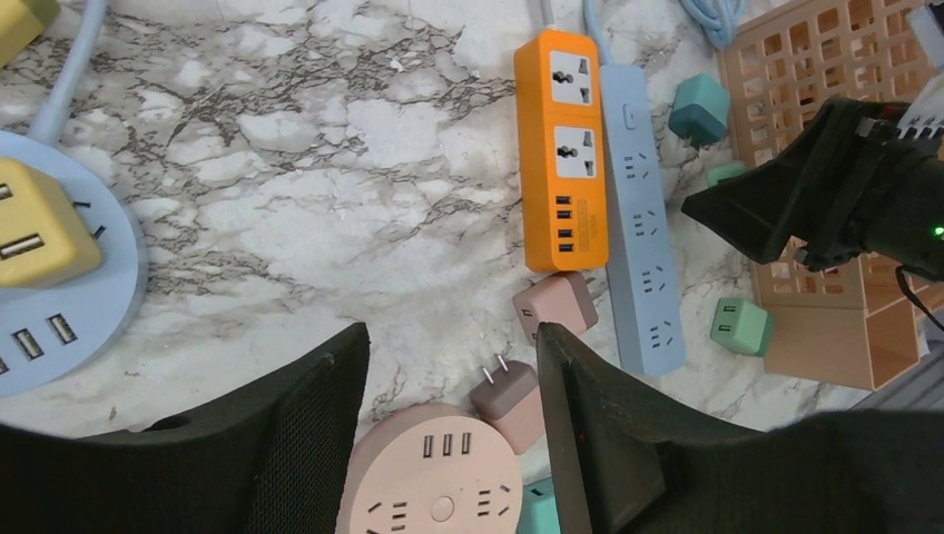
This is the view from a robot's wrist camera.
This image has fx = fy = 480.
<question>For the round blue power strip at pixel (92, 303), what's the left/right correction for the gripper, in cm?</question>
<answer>left 15.5</answer>
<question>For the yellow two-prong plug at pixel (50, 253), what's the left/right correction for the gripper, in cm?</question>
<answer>left 13.7</answer>
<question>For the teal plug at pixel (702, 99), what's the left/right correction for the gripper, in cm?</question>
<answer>right 19.3</answer>
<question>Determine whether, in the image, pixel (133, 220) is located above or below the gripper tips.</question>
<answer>above</answer>
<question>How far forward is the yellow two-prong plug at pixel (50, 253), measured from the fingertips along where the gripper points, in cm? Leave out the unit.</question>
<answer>2.9</answer>
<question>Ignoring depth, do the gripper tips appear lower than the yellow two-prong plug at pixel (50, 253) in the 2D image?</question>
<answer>yes</answer>
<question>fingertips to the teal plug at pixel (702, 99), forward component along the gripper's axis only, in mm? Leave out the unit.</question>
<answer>273</answer>
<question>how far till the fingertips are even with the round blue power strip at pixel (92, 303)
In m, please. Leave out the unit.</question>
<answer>0.040</answer>
